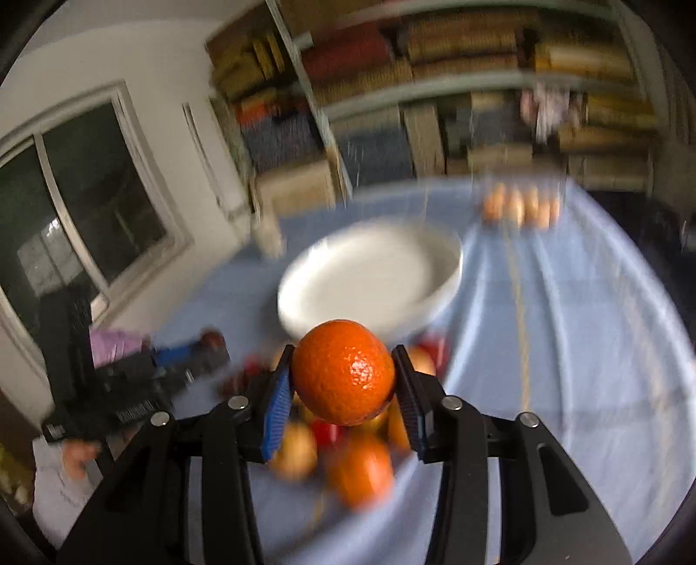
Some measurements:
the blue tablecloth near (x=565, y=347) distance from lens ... 19.2 cm
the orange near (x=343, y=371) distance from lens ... 9.7 cm
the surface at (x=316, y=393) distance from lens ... 9.8 cm
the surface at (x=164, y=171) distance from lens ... 115.5 cm
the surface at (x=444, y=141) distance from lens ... 120.2 cm
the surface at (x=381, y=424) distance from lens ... 19.2 cm
